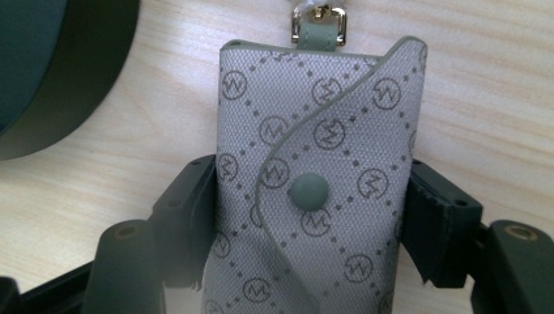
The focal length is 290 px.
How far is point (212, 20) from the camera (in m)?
0.103
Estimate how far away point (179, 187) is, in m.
0.072
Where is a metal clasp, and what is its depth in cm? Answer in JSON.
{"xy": [316, 21], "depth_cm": 7.8}
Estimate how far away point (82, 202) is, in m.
0.117
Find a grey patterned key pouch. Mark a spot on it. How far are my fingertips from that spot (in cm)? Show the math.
Where the fingertips would meet: at (299, 173), depth ≈ 11.2 cm
Grey patterned key pouch: at (314, 162), depth ≈ 6.7 cm
Ahead = object depth − fingertip depth = 6.7 − 11.2 = -4.5 cm
Right of the fingertips ≈ 0.0 cm
Down from the fingertips ≈ -0.5 cm
Straight-line distance = √(ahead² + right² + down²) = √((-4.5)² + 0.0² + (-0.5)²) = 4.5 cm
